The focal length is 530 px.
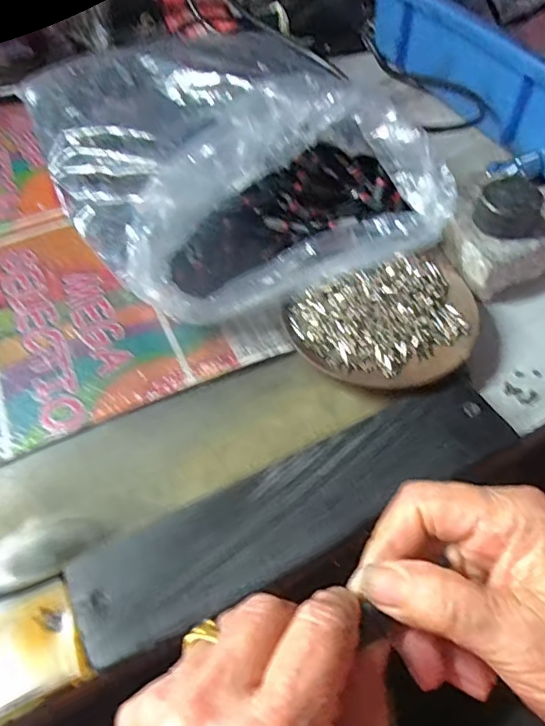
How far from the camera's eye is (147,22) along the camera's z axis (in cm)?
54.9

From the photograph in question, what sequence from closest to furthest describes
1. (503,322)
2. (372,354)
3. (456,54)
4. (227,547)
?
(227,547), (372,354), (503,322), (456,54)

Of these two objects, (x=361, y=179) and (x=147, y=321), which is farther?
(x=361, y=179)

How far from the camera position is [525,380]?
30.7cm

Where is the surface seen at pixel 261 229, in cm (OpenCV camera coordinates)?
(-0.7, -9.3, 36.4)

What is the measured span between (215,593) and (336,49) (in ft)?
1.750

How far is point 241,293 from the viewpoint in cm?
31.6

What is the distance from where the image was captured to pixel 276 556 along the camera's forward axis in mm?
240

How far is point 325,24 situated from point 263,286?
1.252 feet

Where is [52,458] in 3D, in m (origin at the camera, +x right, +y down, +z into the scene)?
(-0.116, 0.050, 0.278)

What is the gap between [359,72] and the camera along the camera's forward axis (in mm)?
533

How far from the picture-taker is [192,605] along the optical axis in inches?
9.05

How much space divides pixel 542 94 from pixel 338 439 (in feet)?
0.975

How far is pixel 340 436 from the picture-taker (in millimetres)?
275

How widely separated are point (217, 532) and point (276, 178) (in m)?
0.251

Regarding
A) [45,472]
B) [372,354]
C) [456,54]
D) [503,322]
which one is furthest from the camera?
[456,54]

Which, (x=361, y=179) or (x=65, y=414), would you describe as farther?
(x=361, y=179)

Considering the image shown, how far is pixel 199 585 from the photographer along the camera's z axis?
0.234 m

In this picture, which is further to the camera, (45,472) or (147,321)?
(147,321)

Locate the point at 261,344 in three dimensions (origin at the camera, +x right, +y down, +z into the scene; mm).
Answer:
(-6, -11, 317)

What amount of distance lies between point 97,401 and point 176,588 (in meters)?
0.117

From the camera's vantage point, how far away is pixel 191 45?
42.9 cm

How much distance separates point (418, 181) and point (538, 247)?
0.087m
